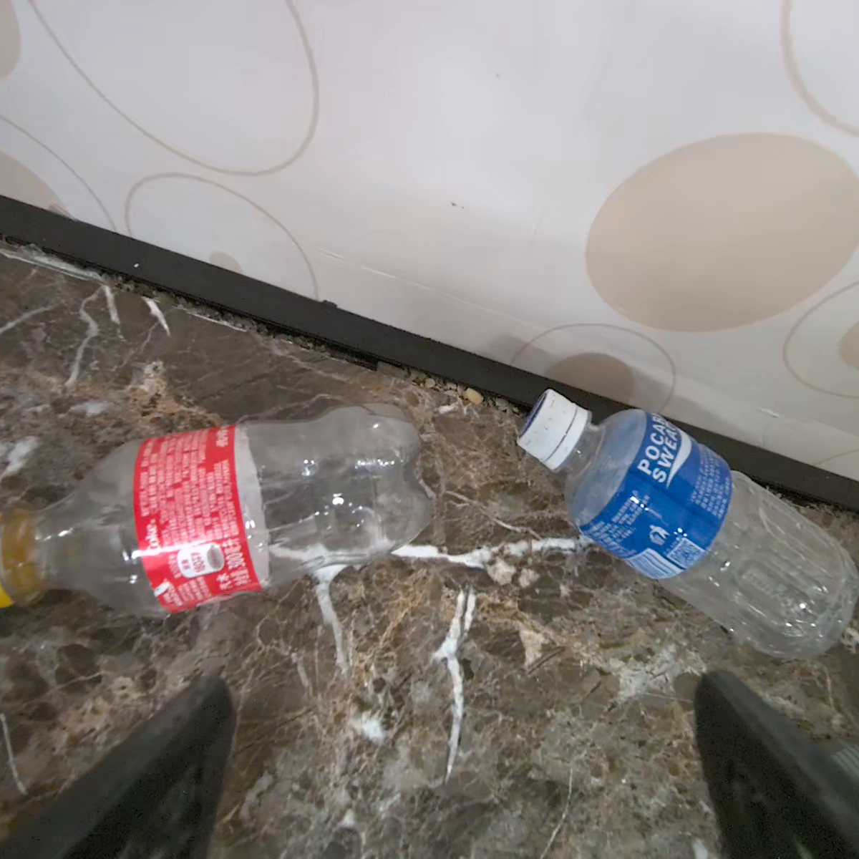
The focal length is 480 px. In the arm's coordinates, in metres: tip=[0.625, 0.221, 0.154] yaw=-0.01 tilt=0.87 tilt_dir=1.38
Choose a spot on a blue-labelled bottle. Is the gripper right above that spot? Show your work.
Blue-labelled bottle: pixel (683, 512)
Spot straight below the gripper: (395, 661)
Gap right in the picture ≈ 0.112 m
Gap up in the picture ≈ 0.055 m
Picture right, in the arm's axes = (cos(yaw), sin(yaw)) = (cos(-0.01), sin(-0.01)) = (1.000, -0.010)
Picture up, in the arm's axes = (-sin(yaw), cos(yaw)) = (0.010, 1.000)
Move = gap right × picture right + gap up × picture up = 0.112 × (1.000, -0.010) + 0.055 × (0.010, 1.000) = (0.113, 0.054) m
New position = tip + move = (0.625, 0.221) + (0.113, 0.054) = (0.738, 0.275) m
Length of the move = √(0.113² + 0.054²) = 0.125 m
Lined up (within 0.02 m)? 0.125 ≥ 0.02, so no
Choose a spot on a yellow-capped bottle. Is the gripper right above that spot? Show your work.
Yellow-capped bottle: pixel (223, 512)
Spot straight below the gripper: (395, 661)
Gap right in the picture ≈ -0.065 m
Gap up in the picture ≈ 0.046 m
Picture right, in the arm's axes = (cos(yaw), sin(yaw)) = (cos(-0.01), sin(-0.01)) = (1.000, -0.010)
Picture up, in the arm's axes = (-sin(yaw), cos(yaw)) = (0.010, 1.000)
Move = gap right × picture right + gap up × picture up = -0.065 × (1.000, -0.010) + 0.046 × (0.010, 1.000) = (-0.065, 0.047) m
New position = tip + move = (0.625, 0.221) + (-0.065, 0.047) = (0.560, 0.268) m
Length of the move = √((-0.065)² + 0.047²) = 0.080 m
Lined up (within 0.02 m)? 0.080 ≥ 0.02, so no
